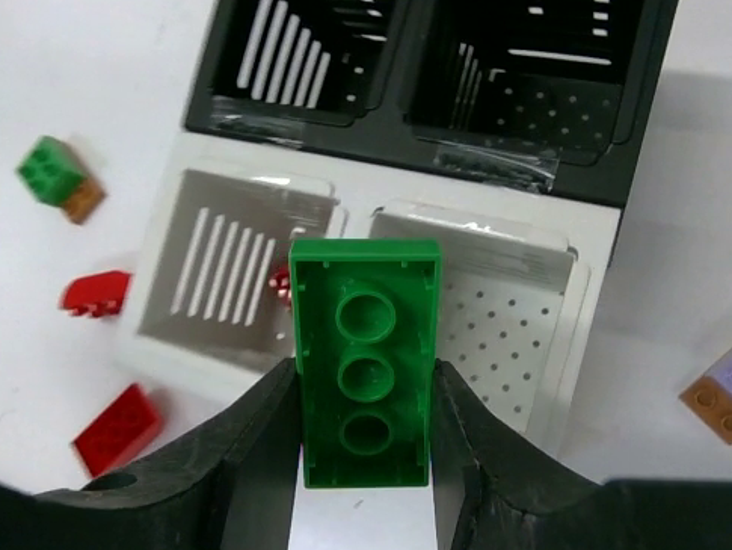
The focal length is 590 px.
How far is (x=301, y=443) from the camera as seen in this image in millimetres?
140

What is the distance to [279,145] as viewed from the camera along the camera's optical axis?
0.246 metres

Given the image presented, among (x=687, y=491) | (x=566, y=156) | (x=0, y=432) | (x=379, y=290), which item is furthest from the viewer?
(x=0, y=432)

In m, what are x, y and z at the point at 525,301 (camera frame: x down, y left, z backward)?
(0.014, -0.082, -0.302)

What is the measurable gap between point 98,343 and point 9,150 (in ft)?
0.610

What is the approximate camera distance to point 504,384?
0.300 m

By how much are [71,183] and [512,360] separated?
1.094ft

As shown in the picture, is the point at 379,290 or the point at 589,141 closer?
the point at 379,290

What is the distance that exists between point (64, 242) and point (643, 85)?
0.407 metres

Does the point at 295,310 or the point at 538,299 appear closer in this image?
the point at 295,310

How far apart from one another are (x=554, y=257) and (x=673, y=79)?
0.178 metres

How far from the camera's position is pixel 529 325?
0.300m

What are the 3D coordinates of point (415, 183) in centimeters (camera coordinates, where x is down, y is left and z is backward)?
(-3.4, -1.9, -22.2)

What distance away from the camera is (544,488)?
0.233 ft

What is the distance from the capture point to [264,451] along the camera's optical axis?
0.101 metres

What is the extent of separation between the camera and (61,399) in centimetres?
42.7

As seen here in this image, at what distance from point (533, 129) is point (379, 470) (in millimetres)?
228

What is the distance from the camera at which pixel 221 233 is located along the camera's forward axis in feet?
0.948

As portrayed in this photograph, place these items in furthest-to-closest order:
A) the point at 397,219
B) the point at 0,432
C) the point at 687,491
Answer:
the point at 0,432 > the point at 397,219 > the point at 687,491

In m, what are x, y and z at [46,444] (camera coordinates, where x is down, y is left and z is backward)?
(0.122, 0.230, -0.426)

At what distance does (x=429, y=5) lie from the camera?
23.1cm

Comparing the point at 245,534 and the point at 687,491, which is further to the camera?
the point at 245,534

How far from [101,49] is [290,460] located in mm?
443
